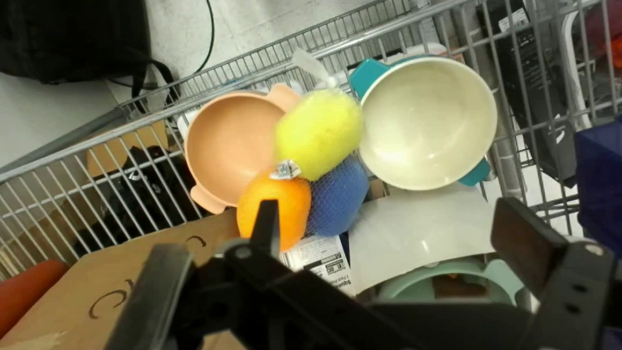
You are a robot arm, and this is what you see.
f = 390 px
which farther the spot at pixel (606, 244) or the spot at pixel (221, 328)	The spot at pixel (606, 244)
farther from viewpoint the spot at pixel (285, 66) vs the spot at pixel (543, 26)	The spot at pixel (543, 26)
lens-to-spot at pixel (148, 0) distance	106 centimeters
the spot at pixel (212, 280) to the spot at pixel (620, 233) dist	39 centimeters
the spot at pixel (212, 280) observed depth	11 centimeters
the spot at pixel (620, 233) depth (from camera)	35 centimeters
